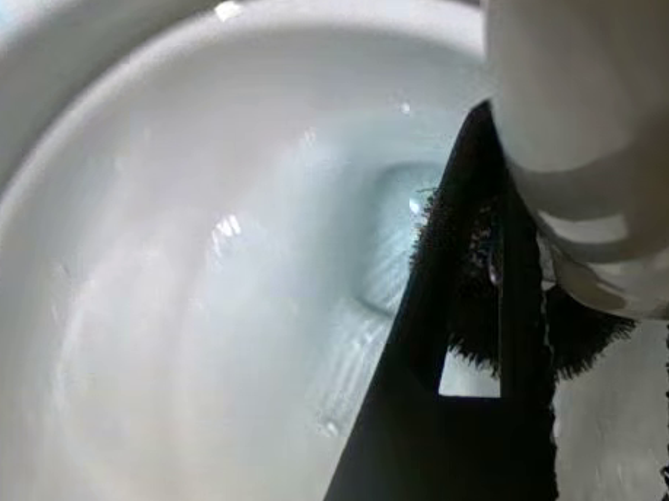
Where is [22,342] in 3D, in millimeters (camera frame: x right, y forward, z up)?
(-113, 379, -33)

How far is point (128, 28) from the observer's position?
0.301 metres

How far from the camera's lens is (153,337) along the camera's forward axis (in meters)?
0.415

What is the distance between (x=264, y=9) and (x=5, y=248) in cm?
12.6

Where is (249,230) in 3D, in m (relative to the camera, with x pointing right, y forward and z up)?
(-0.034, 0.414, 0.009)

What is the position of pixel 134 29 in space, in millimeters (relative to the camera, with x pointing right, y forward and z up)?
(-61, 304, 69)

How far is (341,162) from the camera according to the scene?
0.411 meters

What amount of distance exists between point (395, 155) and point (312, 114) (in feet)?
0.164

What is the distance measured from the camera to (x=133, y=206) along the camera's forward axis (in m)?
0.382

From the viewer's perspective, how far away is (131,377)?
1.365 feet

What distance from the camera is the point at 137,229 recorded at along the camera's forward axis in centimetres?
39.0

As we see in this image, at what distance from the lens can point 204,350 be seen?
1.393 feet

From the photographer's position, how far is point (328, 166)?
1.346 ft

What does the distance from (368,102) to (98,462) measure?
18.7 centimetres

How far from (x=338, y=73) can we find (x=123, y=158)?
0.084 meters

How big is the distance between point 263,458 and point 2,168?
17.9 cm

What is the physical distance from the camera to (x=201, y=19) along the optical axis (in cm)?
30.9
